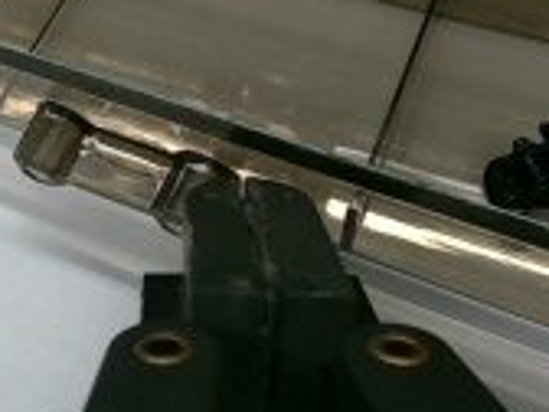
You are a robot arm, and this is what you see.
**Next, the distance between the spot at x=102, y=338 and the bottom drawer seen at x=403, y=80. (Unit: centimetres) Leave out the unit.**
7.1

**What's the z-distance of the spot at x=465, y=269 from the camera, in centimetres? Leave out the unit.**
10.7

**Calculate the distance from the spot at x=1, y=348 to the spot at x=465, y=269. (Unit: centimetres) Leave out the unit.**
7.5

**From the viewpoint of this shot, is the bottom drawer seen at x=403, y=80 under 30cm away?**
Yes

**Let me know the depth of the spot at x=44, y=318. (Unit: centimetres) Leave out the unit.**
11.8

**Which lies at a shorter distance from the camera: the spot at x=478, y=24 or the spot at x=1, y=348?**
spot at x=1, y=348

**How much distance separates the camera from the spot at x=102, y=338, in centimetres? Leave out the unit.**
11.6

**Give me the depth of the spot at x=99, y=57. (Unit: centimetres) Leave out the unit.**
13.9

